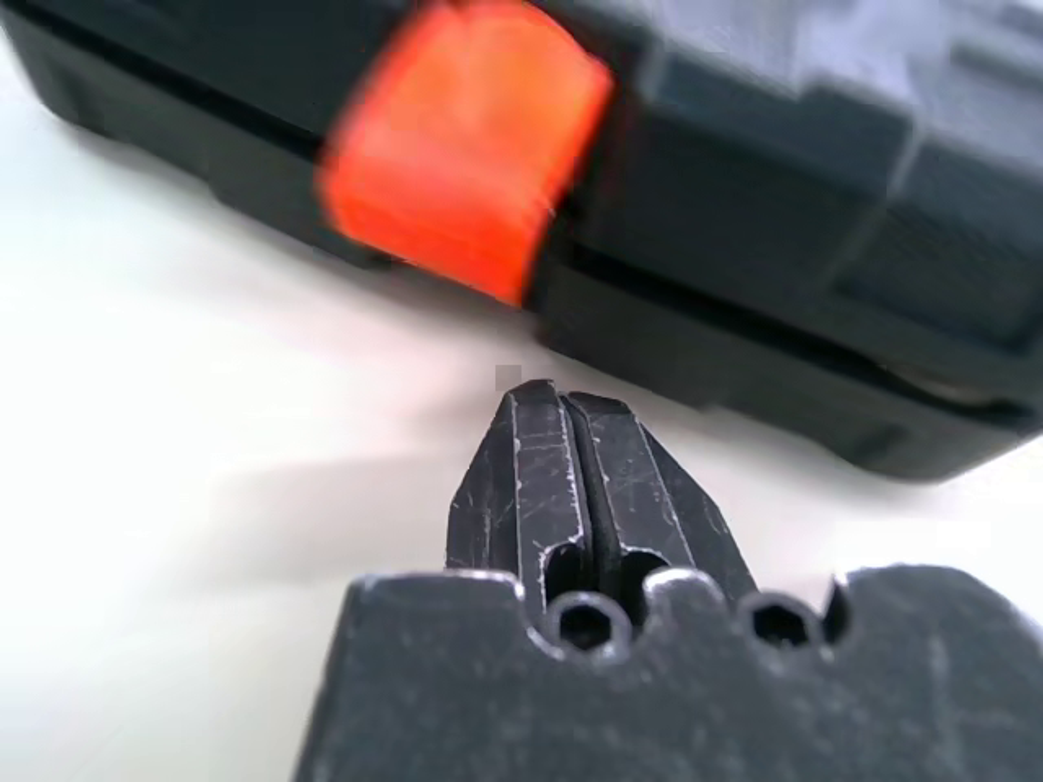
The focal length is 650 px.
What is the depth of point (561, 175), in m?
0.087
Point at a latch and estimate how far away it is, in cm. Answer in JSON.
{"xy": [465, 155], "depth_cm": 8.5}
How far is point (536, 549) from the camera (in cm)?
6.1
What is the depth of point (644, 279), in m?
0.103
